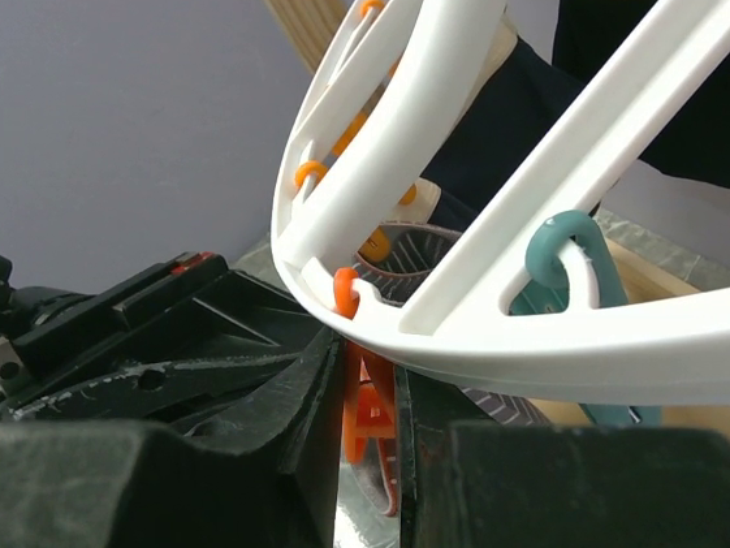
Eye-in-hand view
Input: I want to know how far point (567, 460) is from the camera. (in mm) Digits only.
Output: 32
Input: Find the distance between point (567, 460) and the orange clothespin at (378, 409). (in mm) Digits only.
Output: 112
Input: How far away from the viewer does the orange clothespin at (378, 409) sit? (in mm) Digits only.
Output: 141
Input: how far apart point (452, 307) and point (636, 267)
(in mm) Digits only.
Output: 458
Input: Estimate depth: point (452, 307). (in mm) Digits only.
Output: 112
